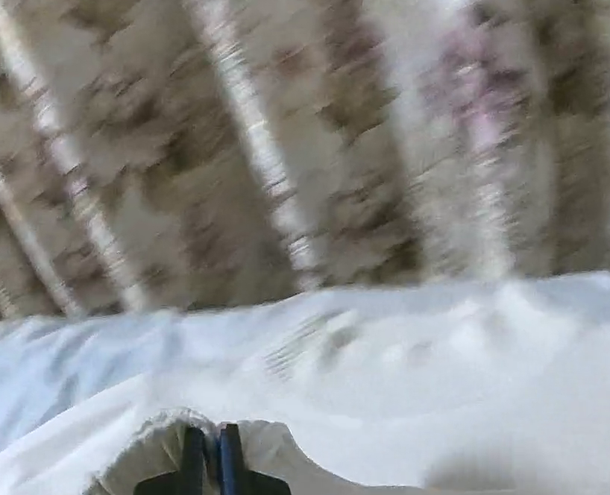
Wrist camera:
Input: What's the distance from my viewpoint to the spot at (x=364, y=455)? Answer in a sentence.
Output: That's 7.9 inches.
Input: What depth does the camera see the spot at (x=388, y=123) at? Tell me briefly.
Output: Approximately 19.8 inches.
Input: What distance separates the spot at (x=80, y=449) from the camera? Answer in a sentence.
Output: The spot at (x=80, y=449) sits about 9.3 inches away.
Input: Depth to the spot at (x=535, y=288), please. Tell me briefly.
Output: Close to 11.1 inches.
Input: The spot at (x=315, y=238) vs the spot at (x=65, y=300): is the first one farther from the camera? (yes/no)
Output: no
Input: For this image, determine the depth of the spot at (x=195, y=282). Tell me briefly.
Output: Roughly 22.9 inches from the viewpoint.
